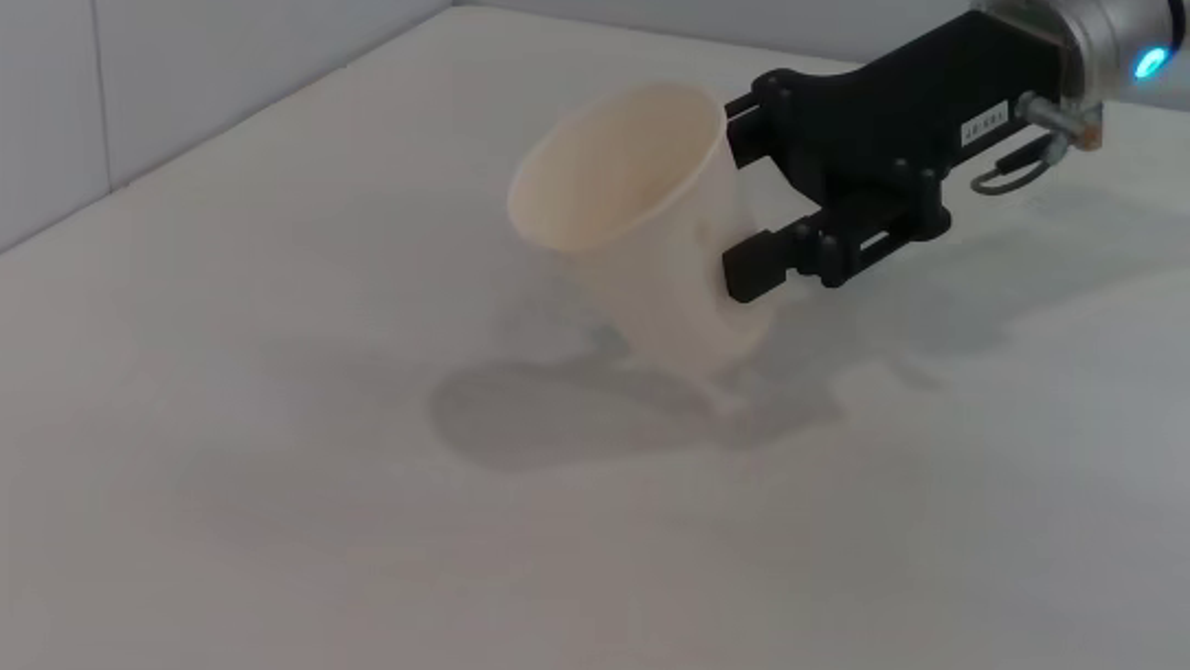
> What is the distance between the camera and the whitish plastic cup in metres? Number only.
0.466
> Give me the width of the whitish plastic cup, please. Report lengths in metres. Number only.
0.063
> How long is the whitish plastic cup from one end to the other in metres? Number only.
0.098
